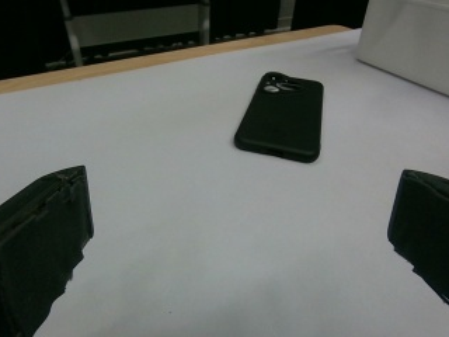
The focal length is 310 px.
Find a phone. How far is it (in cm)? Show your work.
Position in the image: (279, 117)
Edge pixels: (247, 108), (320, 123)
Size in the image = sqrt((320 - 247)**2 + (123 - 108)**2) = 75 px
Actual size ~ 7.3 cm
Depth = focal length * actual size / size in the image = 310 * 7.3 / 75 = 30.2 cm
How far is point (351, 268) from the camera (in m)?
0.18
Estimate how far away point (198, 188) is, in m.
0.23
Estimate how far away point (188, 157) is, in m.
0.26
